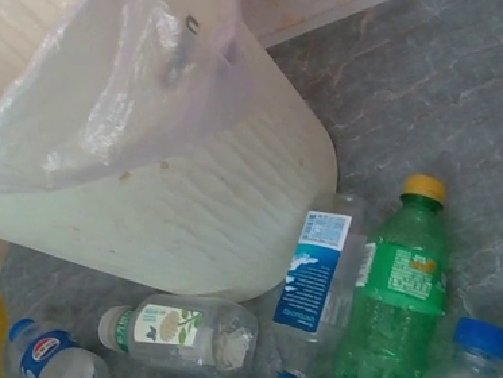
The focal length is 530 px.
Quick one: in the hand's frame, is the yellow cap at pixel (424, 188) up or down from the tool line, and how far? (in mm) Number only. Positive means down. 144
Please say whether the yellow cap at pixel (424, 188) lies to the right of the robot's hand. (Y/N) Y.
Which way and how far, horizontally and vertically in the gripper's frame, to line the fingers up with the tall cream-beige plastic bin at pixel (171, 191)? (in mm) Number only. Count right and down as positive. -63, 114
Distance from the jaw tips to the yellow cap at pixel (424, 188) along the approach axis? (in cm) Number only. 25.8
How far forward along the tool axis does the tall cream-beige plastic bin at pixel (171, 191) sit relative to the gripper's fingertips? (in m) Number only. 0.210
